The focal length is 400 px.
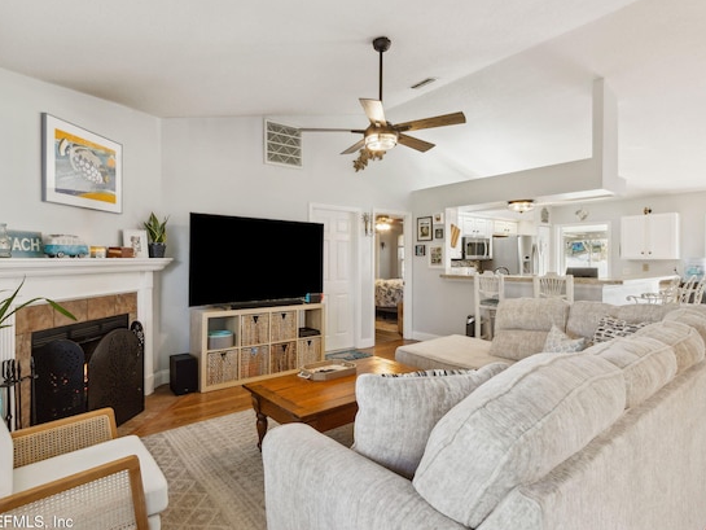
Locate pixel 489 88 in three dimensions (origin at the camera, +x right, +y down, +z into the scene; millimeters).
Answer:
(1463, -1898, 4356)

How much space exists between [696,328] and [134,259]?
3.69m

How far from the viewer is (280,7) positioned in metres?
2.16

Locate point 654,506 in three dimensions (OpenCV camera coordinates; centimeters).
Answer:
(89, 71, 118)

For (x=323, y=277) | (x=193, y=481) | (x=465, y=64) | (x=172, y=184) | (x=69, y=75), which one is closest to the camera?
(x=193, y=481)

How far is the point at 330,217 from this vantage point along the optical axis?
5344mm

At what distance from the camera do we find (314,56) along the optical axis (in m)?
2.84

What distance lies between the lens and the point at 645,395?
4.13ft

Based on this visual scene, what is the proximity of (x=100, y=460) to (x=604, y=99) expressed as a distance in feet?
15.3

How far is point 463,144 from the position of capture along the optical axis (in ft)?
19.6

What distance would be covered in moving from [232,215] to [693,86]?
453cm

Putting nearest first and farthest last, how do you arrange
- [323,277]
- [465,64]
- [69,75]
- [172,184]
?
[69,75] < [465,64] < [172,184] < [323,277]

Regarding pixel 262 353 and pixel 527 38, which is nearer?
pixel 527 38

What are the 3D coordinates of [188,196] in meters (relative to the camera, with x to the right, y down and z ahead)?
(-1.70, -0.71, 4.09)

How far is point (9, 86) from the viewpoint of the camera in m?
2.51

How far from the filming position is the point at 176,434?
111 inches

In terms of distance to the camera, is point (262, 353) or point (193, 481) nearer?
point (193, 481)

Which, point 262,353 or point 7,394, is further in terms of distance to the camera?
point 262,353

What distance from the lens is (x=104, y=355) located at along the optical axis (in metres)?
2.92

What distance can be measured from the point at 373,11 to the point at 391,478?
242cm

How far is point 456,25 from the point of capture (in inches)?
104

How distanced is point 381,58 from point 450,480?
9.13 ft

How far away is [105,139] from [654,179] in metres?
7.16
